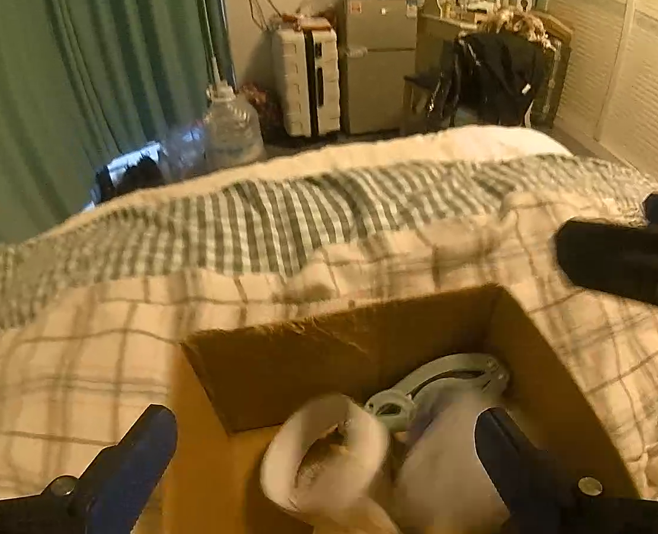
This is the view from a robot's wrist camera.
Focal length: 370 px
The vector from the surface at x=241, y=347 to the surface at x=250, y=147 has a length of 152 centimeters.
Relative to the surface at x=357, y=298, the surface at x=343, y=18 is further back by 119 centimeters.
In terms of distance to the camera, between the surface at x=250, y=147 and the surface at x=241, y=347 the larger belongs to the surface at x=250, y=147.
